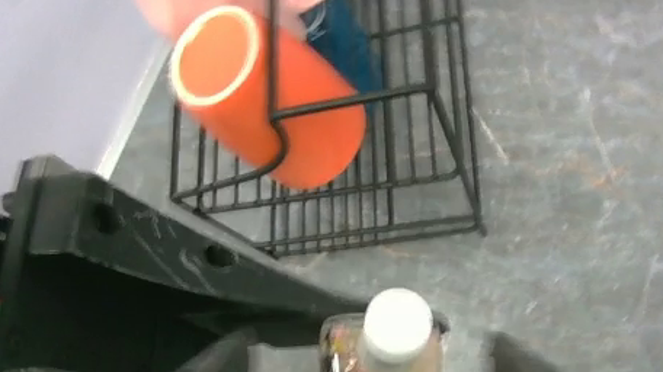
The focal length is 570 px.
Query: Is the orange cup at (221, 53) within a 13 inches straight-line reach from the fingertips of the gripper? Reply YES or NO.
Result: YES
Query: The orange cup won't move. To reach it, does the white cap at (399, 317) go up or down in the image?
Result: up
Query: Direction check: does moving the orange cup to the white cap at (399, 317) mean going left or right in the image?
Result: right
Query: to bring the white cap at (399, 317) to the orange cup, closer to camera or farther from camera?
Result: farther
